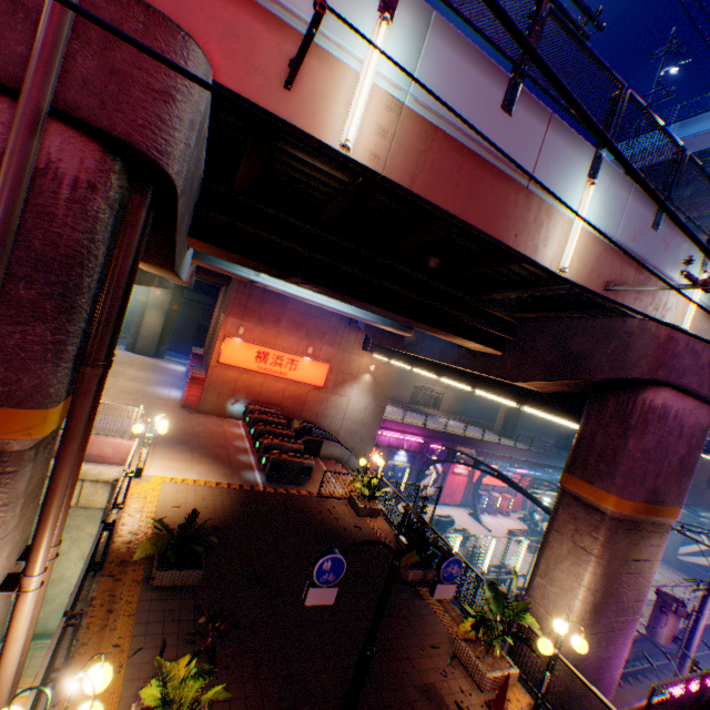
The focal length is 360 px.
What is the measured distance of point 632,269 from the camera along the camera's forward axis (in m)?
8.27

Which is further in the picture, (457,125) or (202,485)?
(202,485)

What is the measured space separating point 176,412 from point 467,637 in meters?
16.9

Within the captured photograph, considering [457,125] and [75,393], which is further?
[457,125]

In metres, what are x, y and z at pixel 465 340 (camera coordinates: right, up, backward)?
(3.46, 0.47, -11.12)

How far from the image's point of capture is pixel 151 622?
23.3ft

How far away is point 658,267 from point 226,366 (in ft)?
63.9

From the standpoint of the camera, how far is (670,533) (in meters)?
38.8

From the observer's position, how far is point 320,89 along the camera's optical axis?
4.92 meters

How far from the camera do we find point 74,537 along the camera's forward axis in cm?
1196

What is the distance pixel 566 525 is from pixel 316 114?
1068cm

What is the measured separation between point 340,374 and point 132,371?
14619mm

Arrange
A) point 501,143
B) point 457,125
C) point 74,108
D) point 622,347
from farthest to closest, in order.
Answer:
point 622,347 > point 501,143 > point 457,125 > point 74,108

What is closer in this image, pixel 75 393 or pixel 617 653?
pixel 75 393

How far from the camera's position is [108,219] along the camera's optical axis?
149 inches

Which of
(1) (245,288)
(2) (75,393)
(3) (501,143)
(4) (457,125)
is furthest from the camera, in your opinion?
(1) (245,288)

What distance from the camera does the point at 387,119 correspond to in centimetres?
537

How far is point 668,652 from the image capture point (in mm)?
13000

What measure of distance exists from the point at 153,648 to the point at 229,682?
1559mm

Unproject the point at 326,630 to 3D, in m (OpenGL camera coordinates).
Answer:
(-0.65, -6.38, -8.22)

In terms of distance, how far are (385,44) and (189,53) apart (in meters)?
2.95

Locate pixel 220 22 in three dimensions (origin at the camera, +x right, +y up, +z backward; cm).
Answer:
(-165, 406, -434)

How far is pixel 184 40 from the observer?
3.62 meters
